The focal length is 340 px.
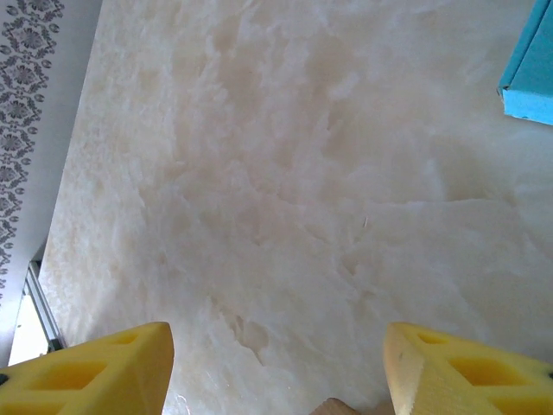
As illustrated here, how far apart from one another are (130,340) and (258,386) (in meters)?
0.22

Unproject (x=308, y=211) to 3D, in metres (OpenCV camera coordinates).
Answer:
(0.023, 0.000, 0.250)

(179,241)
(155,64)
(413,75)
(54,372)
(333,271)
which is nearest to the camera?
(54,372)

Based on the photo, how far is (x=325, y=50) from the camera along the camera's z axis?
0.25 metres

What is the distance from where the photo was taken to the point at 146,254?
395 mm

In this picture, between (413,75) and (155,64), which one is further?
(155,64)

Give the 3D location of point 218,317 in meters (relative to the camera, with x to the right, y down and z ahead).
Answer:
(-0.053, 0.096, 0.307)

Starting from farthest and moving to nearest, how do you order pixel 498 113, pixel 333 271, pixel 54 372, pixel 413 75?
pixel 333 271
pixel 413 75
pixel 498 113
pixel 54 372

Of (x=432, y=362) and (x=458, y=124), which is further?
(x=458, y=124)

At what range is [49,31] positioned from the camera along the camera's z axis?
1.825 ft

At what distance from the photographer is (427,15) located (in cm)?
20.1

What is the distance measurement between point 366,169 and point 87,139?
486mm

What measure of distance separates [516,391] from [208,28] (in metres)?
0.38

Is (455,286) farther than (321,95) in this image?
No

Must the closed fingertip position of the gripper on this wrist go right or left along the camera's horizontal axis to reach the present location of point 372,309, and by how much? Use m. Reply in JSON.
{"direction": "right", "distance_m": 0.060}

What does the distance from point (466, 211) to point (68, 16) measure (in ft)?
2.22

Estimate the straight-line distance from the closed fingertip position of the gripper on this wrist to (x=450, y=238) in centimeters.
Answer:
13.4

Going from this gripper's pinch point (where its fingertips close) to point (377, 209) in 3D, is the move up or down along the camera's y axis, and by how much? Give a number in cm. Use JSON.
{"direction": "up", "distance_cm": 3.6}

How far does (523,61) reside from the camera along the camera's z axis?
14.4 cm

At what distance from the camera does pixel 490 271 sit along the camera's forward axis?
0.566 feet

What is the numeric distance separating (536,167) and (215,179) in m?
0.24

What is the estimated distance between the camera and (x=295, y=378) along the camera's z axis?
248 millimetres

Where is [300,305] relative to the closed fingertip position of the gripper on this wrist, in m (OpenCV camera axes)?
(0.017, 0.034, 0.156)

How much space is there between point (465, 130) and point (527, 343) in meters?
0.11

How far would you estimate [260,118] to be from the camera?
11.33 inches

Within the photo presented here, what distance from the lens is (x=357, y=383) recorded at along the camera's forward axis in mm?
216

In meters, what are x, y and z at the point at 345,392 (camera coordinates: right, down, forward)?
(0.045, 0.119, 0.221)
